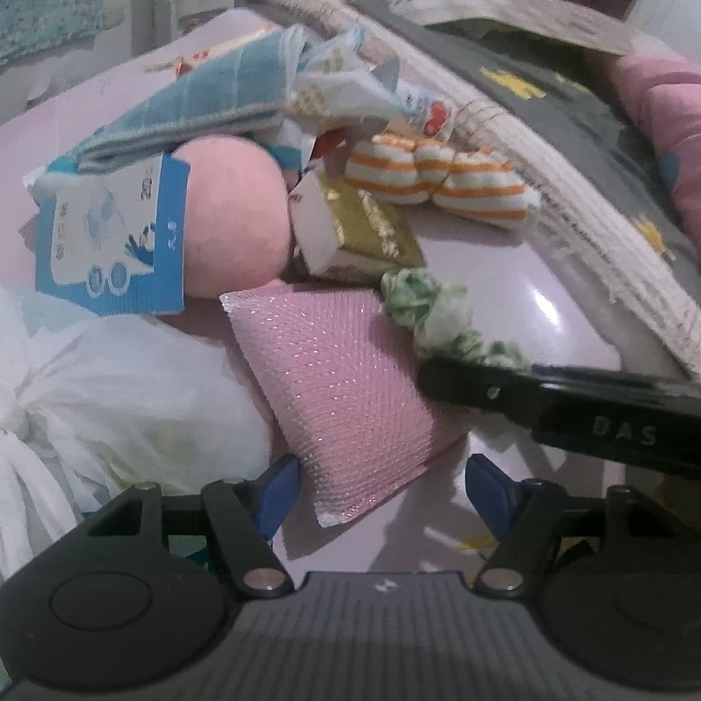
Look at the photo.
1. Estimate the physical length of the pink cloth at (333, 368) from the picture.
roughly 4.0 inches
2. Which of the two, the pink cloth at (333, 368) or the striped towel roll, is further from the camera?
the striped towel roll
